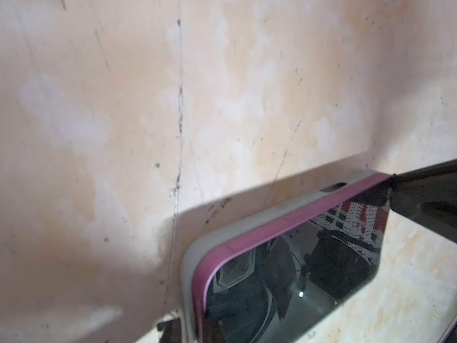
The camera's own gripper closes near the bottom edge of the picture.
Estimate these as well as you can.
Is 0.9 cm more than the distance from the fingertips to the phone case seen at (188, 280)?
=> No.
